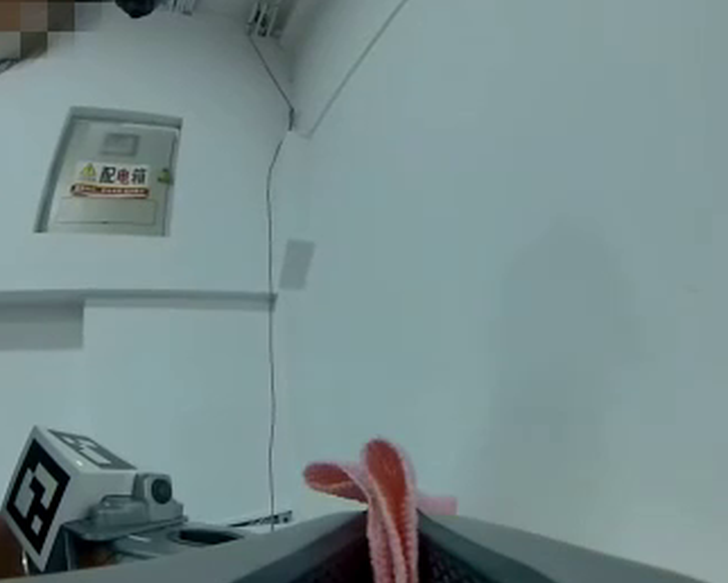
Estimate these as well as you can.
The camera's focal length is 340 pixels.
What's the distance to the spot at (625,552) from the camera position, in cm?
Approximately 31.0 cm.
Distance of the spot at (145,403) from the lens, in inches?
Roughly 38.5 in from the viewpoint.
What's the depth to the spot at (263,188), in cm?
It's roughly 136.6 cm from the lens.
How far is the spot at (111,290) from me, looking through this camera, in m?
I'd estimate 0.995 m.
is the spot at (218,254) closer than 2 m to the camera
yes
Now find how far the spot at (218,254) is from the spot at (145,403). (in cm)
About 56.7 cm.
